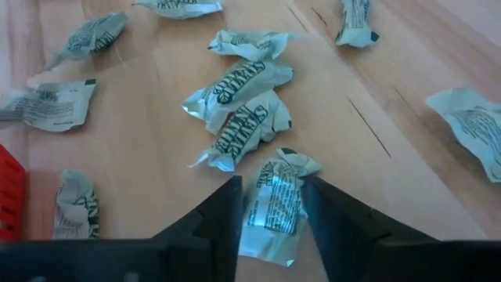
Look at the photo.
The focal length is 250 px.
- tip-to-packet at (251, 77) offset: left by 11 mm, up by 43 mm and forward by 34 mm
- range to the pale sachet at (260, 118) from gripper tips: 33 mm
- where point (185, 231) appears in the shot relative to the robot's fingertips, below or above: below
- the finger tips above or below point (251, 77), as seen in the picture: below
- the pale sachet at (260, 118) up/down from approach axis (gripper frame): up by 26 mm
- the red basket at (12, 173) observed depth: 110 mm
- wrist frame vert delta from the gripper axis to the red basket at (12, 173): up by 6 mm
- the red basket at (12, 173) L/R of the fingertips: left
